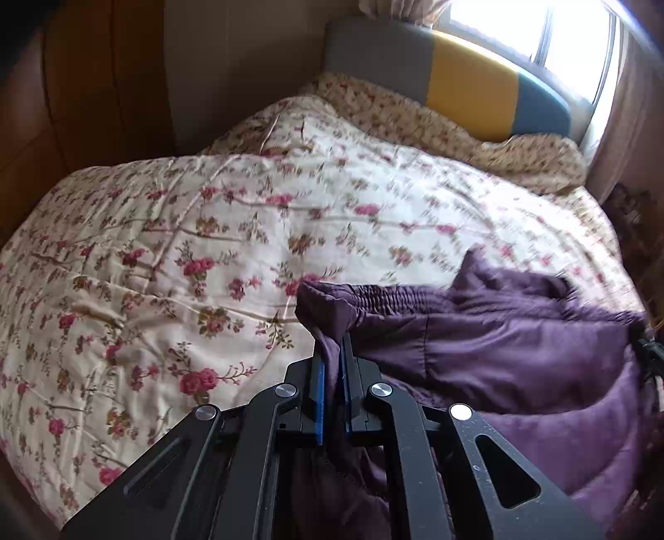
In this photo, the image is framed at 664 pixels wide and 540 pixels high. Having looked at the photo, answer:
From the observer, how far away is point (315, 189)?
0.30m

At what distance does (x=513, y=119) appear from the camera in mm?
675

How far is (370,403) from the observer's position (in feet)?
0.23

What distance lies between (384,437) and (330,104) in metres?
0.85

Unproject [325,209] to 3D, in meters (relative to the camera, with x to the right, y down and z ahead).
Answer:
(-0.007, -0.076, 0.279)

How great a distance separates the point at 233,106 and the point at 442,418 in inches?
59.32

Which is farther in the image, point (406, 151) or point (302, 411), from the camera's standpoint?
point (406, 151)

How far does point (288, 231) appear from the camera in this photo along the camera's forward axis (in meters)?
0.26

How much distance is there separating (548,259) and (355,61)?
84.4 centimetres

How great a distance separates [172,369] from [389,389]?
0.534 ft

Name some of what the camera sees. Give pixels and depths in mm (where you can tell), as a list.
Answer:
- purple puffer jacket [519,357]
- floral quilt [208,233]: 239 mm
- wooden wardrobe [83,92]

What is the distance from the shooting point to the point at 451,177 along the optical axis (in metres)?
0.48

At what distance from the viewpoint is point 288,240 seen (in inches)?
9.79

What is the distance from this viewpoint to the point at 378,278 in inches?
8.98

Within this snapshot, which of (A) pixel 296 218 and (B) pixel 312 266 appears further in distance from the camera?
(A) pixel 296 218

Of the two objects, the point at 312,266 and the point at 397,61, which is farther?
the point at 397,61

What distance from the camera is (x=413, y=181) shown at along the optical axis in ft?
1.15

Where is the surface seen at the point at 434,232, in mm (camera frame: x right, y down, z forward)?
(121, -53, 283)
